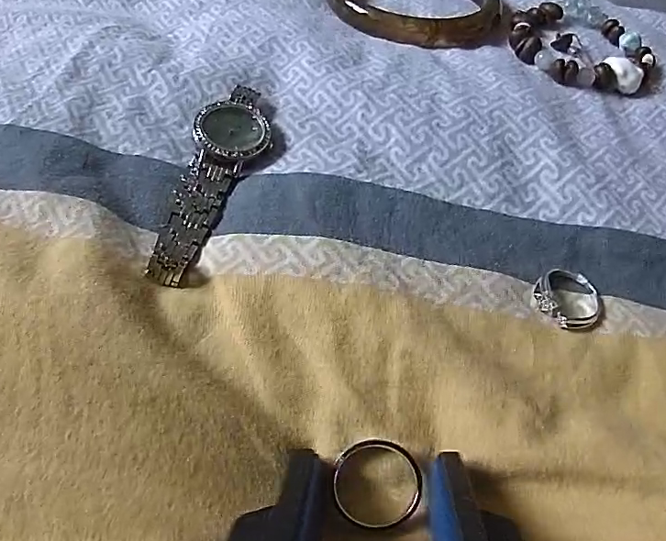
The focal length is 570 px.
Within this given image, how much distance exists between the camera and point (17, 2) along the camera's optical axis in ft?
0.70

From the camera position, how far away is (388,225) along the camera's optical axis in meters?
0.15

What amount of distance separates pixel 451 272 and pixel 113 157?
0.333 ft

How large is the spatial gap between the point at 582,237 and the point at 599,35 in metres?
0.13

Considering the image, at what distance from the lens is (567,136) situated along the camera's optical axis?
0.577 ft

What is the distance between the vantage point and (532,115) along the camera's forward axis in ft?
0.59

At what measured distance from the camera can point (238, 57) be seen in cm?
19.1

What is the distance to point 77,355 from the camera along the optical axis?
0.12 m

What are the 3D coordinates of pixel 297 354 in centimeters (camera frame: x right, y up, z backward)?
(-0.8, -1.8, -12.3)

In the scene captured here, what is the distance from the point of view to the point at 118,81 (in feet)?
0.58

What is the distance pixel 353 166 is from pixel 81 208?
7.7cm

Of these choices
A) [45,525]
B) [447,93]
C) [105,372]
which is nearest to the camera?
[45,525]

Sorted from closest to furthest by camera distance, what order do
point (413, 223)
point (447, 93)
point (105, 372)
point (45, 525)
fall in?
point (45, 525) → point (105, 372) → point (413, 223) → point (447, 93)

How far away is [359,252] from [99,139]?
0.09 meters

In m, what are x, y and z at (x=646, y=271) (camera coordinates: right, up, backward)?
(0.091, 0.001, -0.147)

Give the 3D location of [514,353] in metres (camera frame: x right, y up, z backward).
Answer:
(0.042, -0.019, -0.127)

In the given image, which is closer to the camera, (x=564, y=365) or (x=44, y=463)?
(x=44, y=463)

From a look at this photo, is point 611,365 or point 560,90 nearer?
point 611,365

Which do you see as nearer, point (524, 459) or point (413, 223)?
point (524, 459)

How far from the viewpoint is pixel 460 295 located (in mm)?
137

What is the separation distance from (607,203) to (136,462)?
5.88 inches

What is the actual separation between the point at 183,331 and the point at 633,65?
19.7 centimetres

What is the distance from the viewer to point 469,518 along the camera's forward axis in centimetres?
8.8
